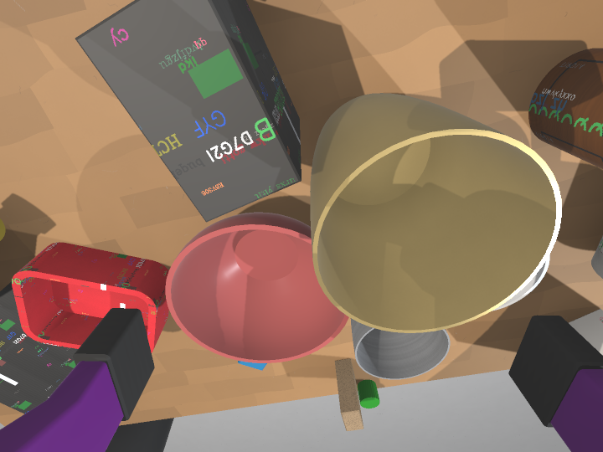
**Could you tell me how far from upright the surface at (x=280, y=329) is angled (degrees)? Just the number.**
27

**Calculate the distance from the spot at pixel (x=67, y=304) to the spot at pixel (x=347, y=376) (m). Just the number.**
0.25

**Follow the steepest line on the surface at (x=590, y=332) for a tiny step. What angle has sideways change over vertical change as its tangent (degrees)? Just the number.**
0

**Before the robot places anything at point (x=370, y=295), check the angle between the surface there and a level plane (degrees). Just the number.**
89

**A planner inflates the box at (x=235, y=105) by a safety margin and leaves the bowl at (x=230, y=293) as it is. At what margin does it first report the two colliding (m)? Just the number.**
0.03

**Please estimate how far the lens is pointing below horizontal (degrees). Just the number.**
59

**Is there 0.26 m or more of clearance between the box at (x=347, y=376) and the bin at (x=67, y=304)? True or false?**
False.

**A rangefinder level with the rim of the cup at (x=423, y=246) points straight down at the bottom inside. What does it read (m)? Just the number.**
0.10

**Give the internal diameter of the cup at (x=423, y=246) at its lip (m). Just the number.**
0.08

